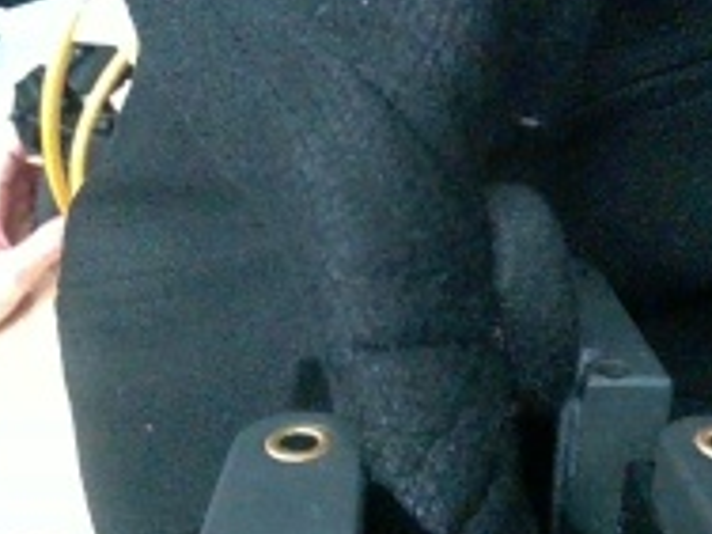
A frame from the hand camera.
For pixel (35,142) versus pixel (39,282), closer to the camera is pixel (35,142).
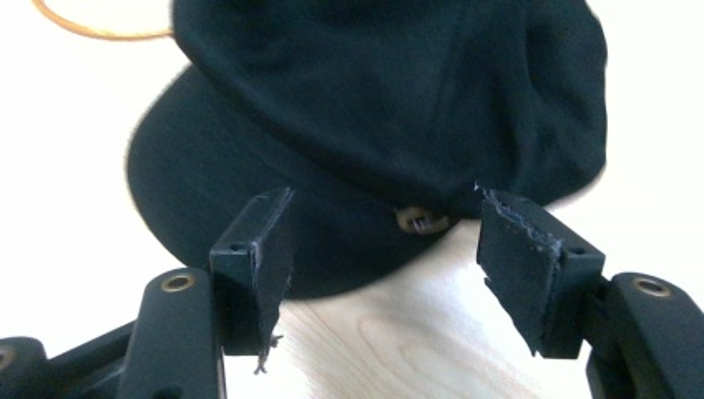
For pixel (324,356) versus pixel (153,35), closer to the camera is pixel (324,356).
